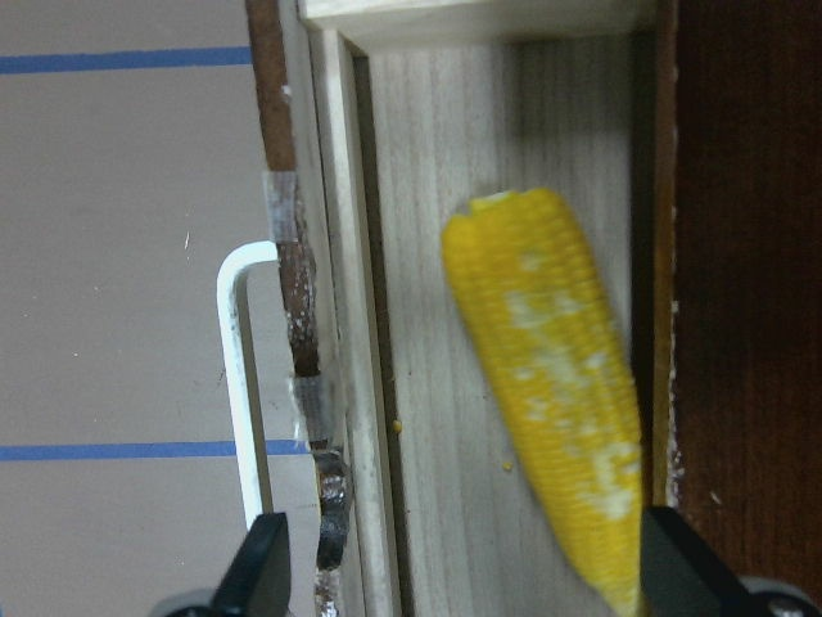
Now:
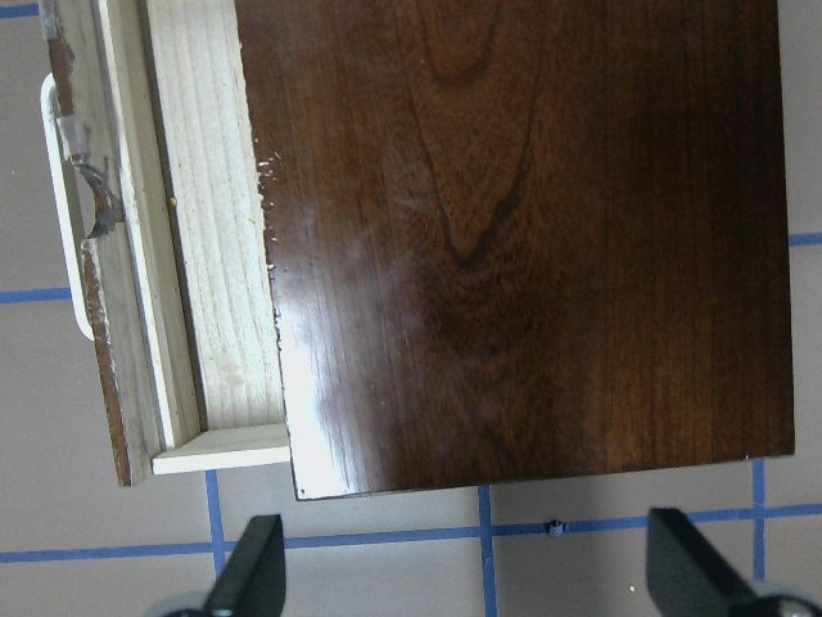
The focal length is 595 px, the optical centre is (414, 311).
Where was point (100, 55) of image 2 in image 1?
[336, 240]
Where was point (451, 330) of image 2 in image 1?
out of view
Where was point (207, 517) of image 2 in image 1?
out of view
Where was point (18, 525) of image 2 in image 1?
out of view
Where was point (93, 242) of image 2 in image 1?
[335, 575]
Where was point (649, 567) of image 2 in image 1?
on the gripper
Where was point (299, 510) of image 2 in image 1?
out of view
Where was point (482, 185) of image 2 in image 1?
out of view
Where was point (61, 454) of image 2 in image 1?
out of view
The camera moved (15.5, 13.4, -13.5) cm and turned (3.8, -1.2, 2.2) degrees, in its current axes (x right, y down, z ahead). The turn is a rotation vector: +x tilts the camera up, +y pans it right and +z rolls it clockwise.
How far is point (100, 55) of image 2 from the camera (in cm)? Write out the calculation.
Match in image 1: (336, 240)
Lens distortion: small
With the camera's turn undone = (336, 240) rotated by (-3.8, 1.2, -2.2) degrees = (347, 283)
Shift in x = 347 - 100 = 247 px
Pixels from centre = 347 - 414 = -67 px
Depth = (focal length * move right - pixels from centre * move ahead) / shift = (595 * 15.5 - (-67) * (-13.5)) / 247 = (9222.5 - 904.5) / 247 = 8318 / 247 = 33.7 cm
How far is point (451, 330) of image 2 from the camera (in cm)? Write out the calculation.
Match in image 1: out of view, so can't triangulate
Depth ≈ 30.0 cm
